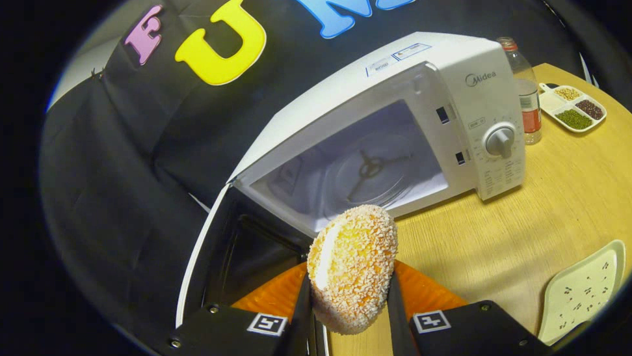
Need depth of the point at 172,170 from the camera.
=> It's roughly 0.746 meters from the lens.
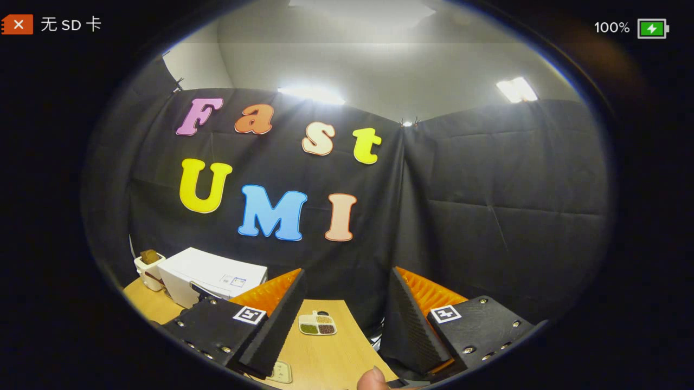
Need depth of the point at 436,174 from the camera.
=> It's roughly 0.798 meters from the lens.
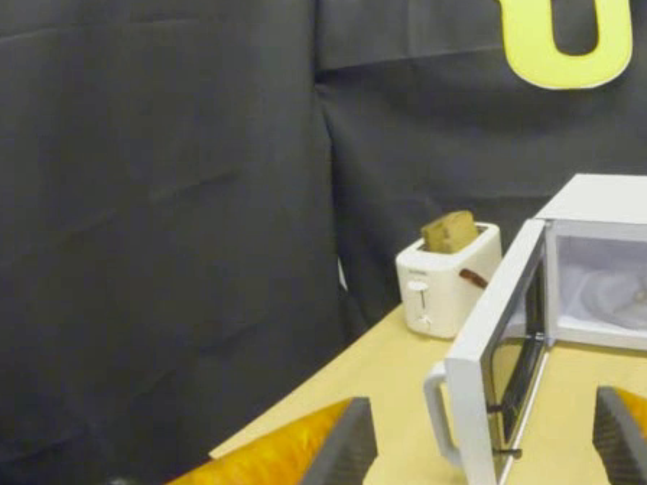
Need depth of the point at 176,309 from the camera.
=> It's roughly 1.009 meters from the lens.
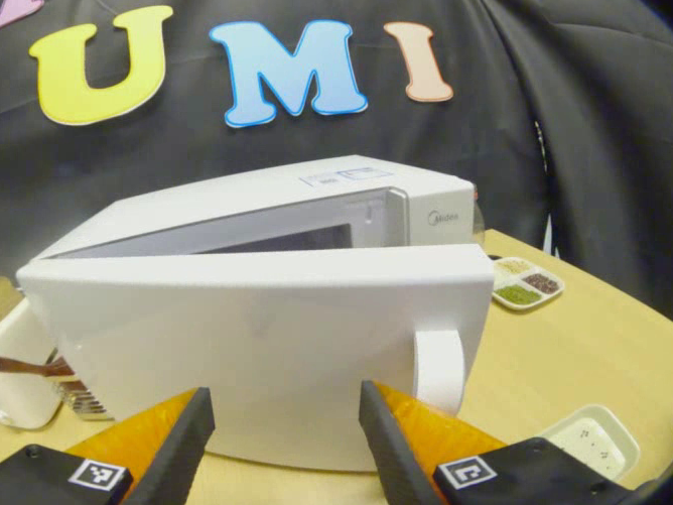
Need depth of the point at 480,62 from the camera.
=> It's roughly 0.866 meters from the lens.
